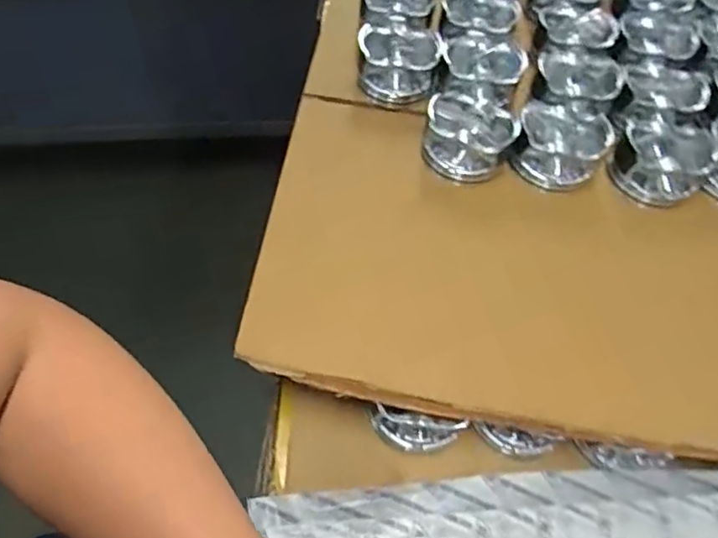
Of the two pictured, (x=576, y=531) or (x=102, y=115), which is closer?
(x=576, y=531)

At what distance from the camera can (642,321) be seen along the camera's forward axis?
24.13 inches

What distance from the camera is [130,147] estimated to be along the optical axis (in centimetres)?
153.2

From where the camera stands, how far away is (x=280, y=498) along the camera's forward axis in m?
0.447

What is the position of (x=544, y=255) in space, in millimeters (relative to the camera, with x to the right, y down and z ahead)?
(190, -14, 614)

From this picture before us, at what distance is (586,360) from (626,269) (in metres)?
0.104

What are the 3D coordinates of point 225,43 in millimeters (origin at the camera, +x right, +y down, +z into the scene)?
(-295, -499, 1293)

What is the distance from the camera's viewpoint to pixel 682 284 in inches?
23.46

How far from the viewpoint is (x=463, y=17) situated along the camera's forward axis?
0.639 meters

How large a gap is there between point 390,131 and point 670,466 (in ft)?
1.206

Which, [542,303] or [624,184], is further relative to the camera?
[542,303]

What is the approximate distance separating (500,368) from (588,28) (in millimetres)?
376

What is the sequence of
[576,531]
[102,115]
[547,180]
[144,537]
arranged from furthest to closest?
[102,115] > [547,180] > [576,531] > [144,537]

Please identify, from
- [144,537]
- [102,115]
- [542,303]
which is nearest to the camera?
[144,537]

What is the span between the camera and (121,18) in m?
1.223

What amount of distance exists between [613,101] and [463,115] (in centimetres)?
15.8

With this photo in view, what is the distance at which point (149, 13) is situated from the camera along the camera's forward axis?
47.64 inches

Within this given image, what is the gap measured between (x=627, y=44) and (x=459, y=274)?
0.300m

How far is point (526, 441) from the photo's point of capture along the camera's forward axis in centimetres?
46.6

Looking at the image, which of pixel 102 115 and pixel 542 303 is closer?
pixel 542 303

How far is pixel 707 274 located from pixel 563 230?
141 millimetres

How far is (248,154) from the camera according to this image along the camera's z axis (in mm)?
1551

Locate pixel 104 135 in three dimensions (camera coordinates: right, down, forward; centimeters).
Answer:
(-63.6, -33.4, 146.6)
